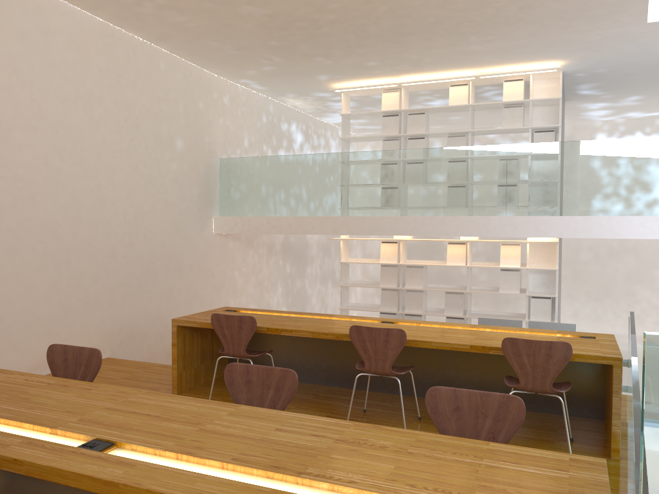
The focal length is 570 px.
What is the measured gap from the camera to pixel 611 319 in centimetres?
1047

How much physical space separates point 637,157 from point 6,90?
5775mm

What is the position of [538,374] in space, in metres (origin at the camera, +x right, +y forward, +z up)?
(1.22, 3.32, -0.74)

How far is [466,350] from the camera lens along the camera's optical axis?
3.61 m

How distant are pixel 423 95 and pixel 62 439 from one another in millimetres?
7504

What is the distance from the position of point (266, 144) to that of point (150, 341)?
144 inches

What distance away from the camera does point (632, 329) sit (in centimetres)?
323

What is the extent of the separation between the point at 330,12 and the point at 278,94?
3.12 m

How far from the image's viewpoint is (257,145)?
8449 millimetres

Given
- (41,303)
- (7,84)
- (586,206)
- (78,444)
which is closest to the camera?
(78,444)

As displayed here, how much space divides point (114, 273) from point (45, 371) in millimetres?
1176

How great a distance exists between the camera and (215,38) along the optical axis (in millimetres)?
6177

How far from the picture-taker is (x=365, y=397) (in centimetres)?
410

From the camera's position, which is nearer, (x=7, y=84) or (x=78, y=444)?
(x=78, y=444)

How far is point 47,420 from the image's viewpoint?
7.10ft

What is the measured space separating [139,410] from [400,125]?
246 inches

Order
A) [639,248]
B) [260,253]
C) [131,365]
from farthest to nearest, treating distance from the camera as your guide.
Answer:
1. [639,248]
2. [260,253]
3. [131,365]

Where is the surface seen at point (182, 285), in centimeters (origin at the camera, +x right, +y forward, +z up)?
(-177, 688, -46)

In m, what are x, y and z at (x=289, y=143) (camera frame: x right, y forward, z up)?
(-0.65, 9.40, 1.71)

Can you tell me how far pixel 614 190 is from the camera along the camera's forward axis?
18.7ft

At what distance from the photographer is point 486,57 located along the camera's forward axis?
21.6 ft

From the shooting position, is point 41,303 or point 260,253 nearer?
point 41,303

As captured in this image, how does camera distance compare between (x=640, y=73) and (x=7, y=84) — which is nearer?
(x=7, y=84)
